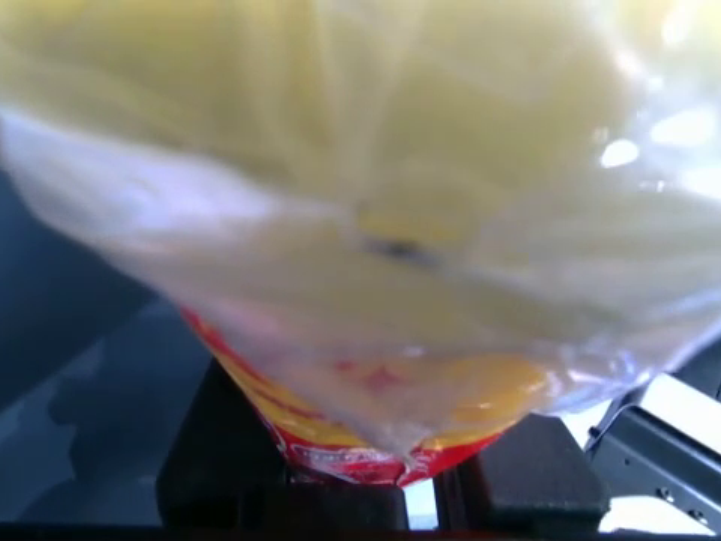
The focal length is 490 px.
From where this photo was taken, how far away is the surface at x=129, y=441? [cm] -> 22.8
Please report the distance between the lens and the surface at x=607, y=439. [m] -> 0.500
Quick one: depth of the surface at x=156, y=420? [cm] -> 23.8
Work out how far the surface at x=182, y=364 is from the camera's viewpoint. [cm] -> 25.8
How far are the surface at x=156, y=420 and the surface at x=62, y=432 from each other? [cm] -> 4.4
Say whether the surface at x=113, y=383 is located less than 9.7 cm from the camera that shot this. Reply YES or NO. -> NO
